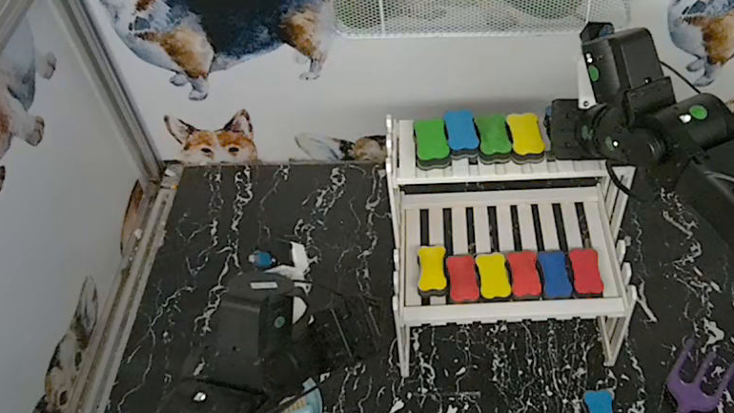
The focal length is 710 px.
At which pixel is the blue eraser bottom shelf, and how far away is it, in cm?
(556, 282), 89.6 cm
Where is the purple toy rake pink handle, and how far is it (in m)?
(703, 391), 0.959 m
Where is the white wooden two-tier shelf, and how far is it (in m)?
(486, 229), 0.978 m
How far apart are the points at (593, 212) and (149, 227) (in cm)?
73.5
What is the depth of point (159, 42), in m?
1.088
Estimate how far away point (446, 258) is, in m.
0.921
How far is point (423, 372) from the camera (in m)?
0.982
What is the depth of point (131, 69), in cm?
111.4
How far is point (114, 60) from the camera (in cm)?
109.9
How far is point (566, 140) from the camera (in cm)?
77.8
